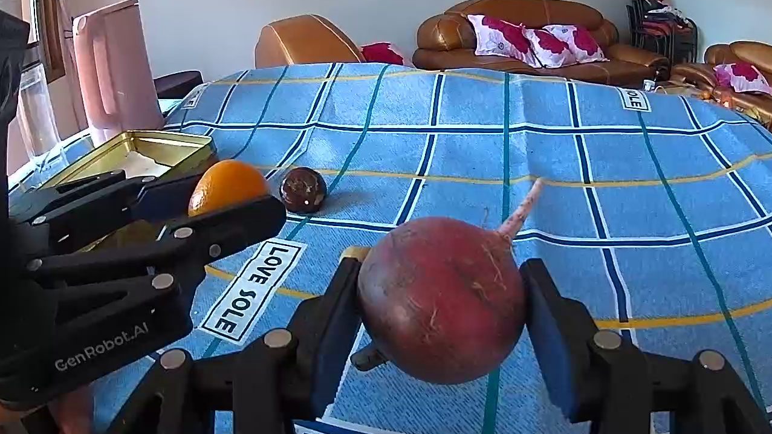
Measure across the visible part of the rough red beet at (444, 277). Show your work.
Actual span ~ 4.7 cm
Endpoints: (359, 268), (526, 287)
Span in the image = sqrt((526 - 359)**2 + (287 - 268)**2) = 168 px
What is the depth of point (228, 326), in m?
0.182
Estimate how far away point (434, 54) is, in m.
2.519
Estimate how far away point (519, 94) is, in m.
0.404
